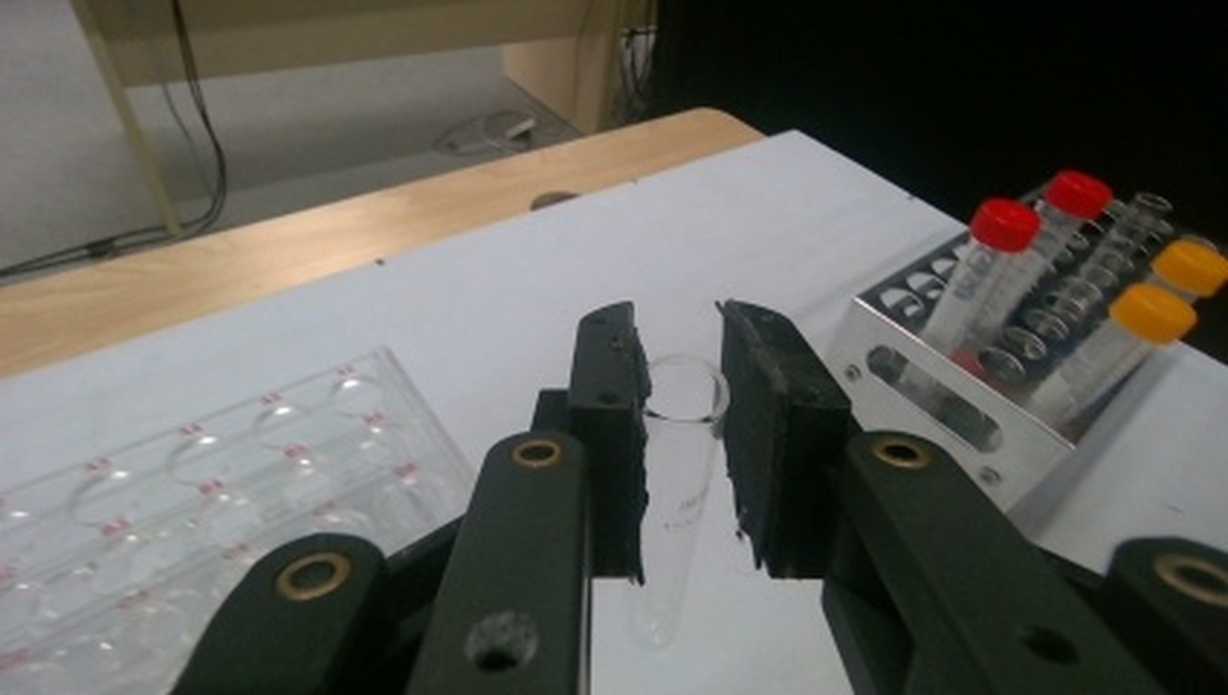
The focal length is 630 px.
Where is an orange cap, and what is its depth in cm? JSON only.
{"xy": [1148, 311], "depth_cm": 20.9}
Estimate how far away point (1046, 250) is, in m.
0.269
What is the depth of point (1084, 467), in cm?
32.7
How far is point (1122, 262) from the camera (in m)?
0.325
